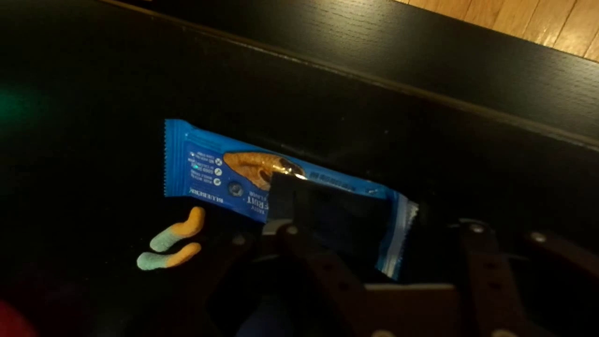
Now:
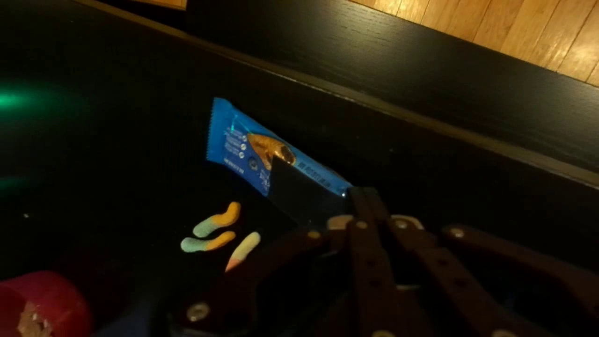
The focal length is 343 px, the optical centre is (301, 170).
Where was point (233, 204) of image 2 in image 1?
[195, 209]
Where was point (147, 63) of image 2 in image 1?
[80, 40]
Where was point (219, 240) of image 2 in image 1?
[182, 254]
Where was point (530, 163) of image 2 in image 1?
[567, 140]
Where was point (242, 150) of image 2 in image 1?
moved
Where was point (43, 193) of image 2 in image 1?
out of view
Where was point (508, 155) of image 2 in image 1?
[537, 130]
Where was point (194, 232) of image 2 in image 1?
[152, 245]
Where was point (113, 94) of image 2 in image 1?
[44, 82]
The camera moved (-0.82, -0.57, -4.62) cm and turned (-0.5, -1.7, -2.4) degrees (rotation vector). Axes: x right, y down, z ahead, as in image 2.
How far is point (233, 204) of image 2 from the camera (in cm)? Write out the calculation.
In image 1: (195, 209)
Lens distortion: small
With the camera's turn undone = (195, 209) rotated by (0.5, 1.7, 2.4) degrees = (205, 201)
Disparity in x = 205 − 233 = -28 px
Pixels from centre = 205 − 301 = -96 px
Depth = (focal length × move right − pixels from centre × move ahead) ÷ disparity = (343 × (-0.82) − (-96) × (-4.62)) ÷ (-28) = (-281.26 − 443.52) ÷ (-28) = -724.78 ÷ (-28) = 25.9 cm
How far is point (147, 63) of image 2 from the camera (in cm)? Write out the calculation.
In image 1: (80, 40)
Lens distortion: small
With the camera's turn undone = (80, 40) rotated by (0.5, 1.7, 2.4) degrees = (99, 30)
Disparity in x = 99 − 147 = -48 px
Pixels from centre = 99 − 301 = -202 px
Depth = (focal length × move right − pixels from centre × move ahead) ÷ disparity = (343 × (-0.82) − (-202) × (-4.62)) ÷ (-48) = (-281.26 − 933.24) ÷ (-48) = -1214.5 ÷ (-48) = 25.3 cm
